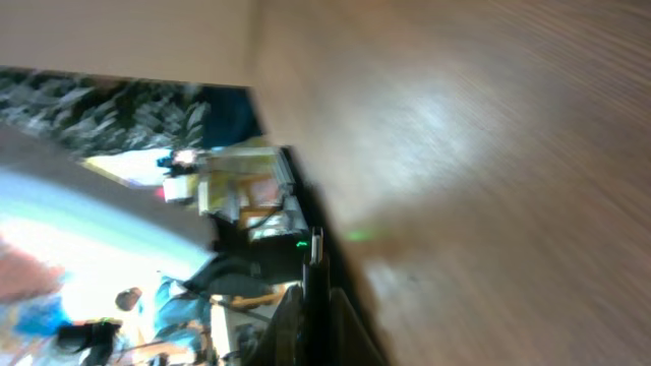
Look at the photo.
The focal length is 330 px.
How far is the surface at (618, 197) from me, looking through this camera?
In this image, the depth of the surface at (618, 197) is roughly 0.139 metres.

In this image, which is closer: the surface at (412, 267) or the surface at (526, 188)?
Of the surface at (412, 267) and the surface at (526, 188), nearest the camera position is the surface at (526, 188).

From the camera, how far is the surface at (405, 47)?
Seen from the camera, the surface at (405, 47) lies at a depth of 0.251 metres.

